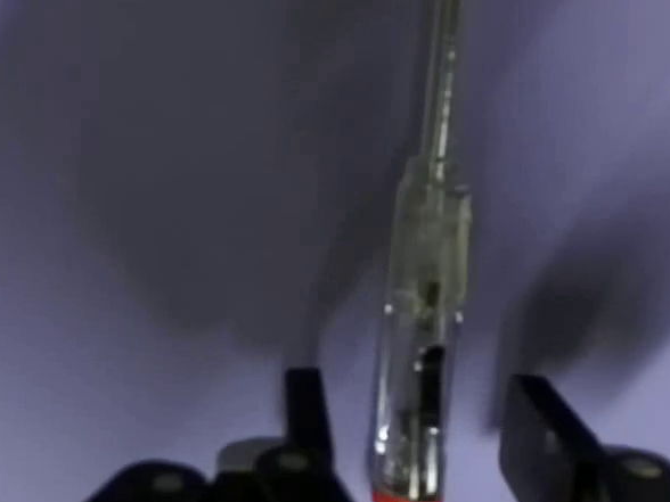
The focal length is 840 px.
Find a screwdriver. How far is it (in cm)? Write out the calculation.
Pixel: (426, 258)
Edges: (393, 220), (471, 229)
Apparent span = √((471 − 393)² + (229 − 220)²) = 79 px
Actual span ≈ 1.6 cm
Depth = focal length × actual span ÷ apparent span = 840 × 1.6 ÷ 79 = 17.0 cm
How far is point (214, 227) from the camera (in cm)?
17.1
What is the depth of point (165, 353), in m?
0.180
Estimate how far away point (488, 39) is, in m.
0.161
